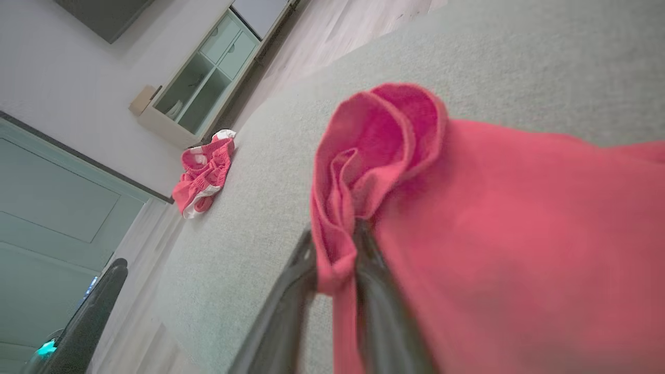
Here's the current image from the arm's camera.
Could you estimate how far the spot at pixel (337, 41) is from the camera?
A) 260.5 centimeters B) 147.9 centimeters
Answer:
B
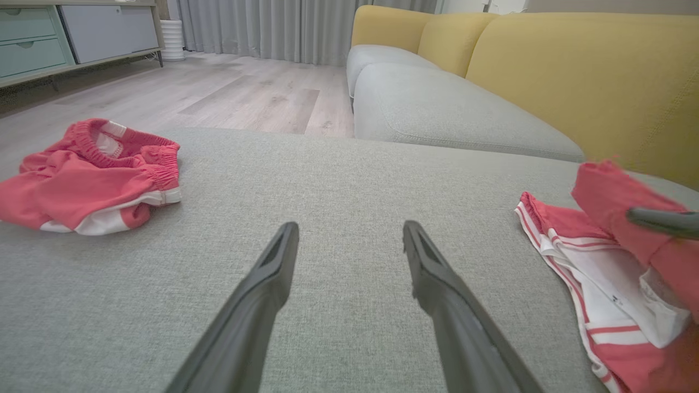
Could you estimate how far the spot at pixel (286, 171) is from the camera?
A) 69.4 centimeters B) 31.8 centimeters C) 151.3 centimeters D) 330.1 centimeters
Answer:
B
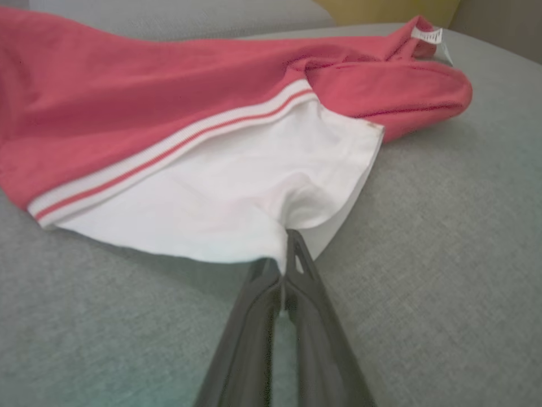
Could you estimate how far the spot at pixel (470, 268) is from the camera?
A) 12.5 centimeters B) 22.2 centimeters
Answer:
A
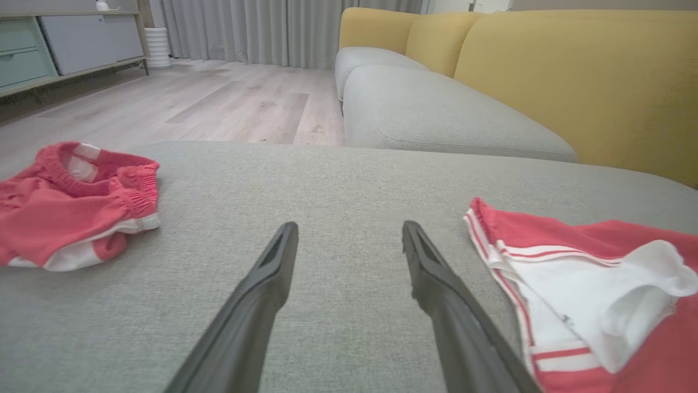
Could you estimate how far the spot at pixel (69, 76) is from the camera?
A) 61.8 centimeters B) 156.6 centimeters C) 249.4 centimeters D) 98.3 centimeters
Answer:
B
